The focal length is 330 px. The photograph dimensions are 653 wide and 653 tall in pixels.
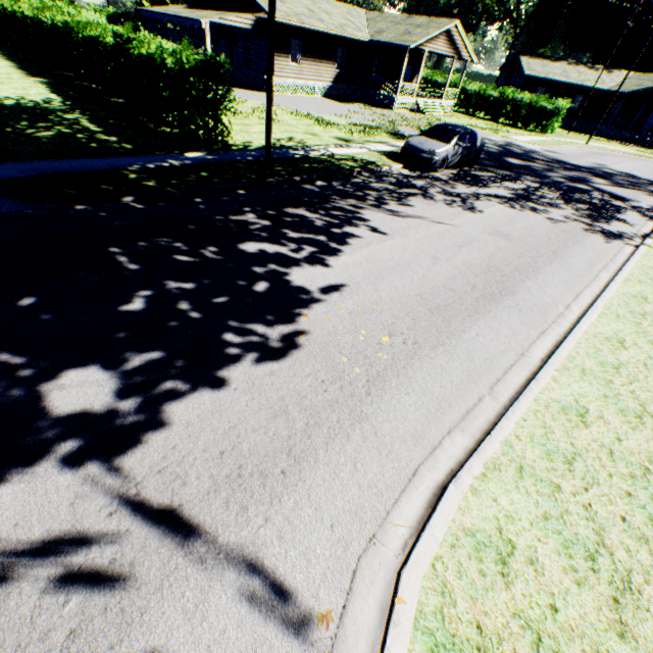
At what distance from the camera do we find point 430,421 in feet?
14.1

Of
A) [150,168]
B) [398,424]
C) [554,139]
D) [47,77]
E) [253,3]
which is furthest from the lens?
[554,139]

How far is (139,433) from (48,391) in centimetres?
128

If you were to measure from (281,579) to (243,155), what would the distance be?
1261cm

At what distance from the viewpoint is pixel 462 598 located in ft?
9.25

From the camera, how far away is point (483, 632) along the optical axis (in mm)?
2670

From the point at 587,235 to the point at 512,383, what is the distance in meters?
9.27

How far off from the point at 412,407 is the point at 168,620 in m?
3.28

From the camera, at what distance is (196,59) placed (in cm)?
1099

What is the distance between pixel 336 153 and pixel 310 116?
29.5 feet

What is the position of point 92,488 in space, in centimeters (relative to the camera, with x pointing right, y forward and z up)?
(-224, 312, -154)

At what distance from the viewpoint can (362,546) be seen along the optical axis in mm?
3084

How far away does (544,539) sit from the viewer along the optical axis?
3289 mm

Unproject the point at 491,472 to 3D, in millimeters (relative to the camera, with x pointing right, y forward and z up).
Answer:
(1897, 3758, -1685)

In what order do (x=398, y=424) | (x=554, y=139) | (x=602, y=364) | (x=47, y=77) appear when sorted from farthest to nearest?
(x=554, y=139), (x=47, y=77), (x=602, y=364), (x=398, y=424)

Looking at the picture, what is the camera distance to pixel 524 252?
9.10m

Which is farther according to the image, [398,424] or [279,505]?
[398,424]

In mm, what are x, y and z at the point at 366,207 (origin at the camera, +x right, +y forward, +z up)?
(1228, 9945, 3621)

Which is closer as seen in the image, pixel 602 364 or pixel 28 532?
pixel 28 532

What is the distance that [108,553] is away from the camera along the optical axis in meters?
2.77

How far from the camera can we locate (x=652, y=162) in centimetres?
2836

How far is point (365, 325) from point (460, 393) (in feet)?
5.99

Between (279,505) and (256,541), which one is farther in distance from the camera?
(279,505)
